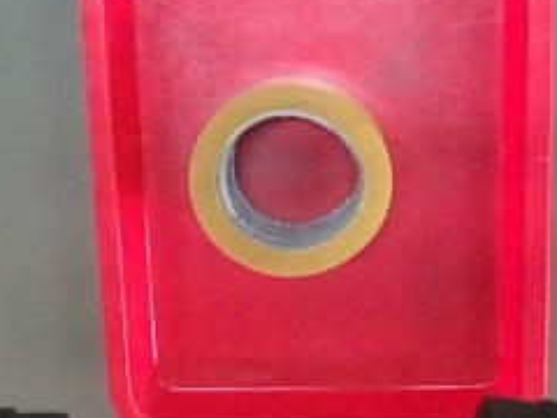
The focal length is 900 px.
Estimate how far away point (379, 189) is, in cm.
50.3
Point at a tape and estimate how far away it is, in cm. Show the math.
Position in the image: (277, 249)
Edge pixels: (191, 178), (391, 178)
Size in the image = 391 - 191 = 200 px
Physical size: about 11.2 cm
Distance = focal length * physical size / size in the image = 900 * 11.2 / 200 = 50.4 cm
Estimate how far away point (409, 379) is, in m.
0.570
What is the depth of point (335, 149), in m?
0.547
